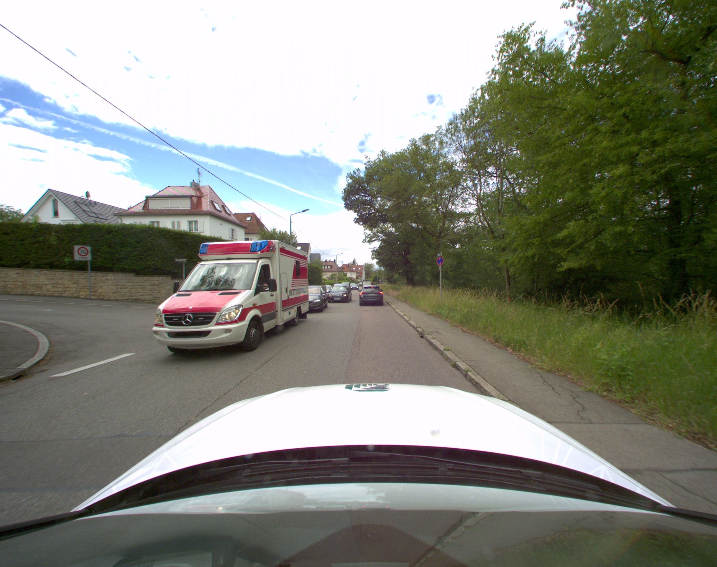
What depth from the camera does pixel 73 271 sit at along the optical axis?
1651cm

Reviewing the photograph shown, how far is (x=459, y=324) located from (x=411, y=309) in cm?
594

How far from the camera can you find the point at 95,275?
16095mm

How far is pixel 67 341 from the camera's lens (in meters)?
7.41

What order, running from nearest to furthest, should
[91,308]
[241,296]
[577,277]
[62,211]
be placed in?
[241,296] → [577,277] → [91,308] → [62,211]

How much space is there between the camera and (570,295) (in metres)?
10.8

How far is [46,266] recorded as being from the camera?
52.4 feet

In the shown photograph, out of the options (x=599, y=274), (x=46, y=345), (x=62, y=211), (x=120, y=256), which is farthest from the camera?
(x=62, y=211)

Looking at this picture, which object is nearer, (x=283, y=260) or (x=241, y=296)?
(x=241, y=296)

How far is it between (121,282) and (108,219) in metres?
34.3

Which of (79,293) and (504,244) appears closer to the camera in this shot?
(504,244)

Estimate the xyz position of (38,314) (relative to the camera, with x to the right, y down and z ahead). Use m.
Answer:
(-13.33, 1.34, 11.00)

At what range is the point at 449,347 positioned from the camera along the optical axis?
19.1 feet

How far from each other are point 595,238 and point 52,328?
651 inches

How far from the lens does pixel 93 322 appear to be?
9.90 m

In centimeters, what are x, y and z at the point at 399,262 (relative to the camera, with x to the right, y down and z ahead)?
(490, -254, 3648)

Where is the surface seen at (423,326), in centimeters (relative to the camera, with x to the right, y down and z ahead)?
(199, 145, 888)

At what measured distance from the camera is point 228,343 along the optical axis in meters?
5.77

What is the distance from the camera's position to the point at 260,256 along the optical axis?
7.24 meters

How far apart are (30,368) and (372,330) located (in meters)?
7.69

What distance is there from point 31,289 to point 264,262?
19183 millimetres

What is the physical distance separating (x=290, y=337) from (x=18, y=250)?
2002cm
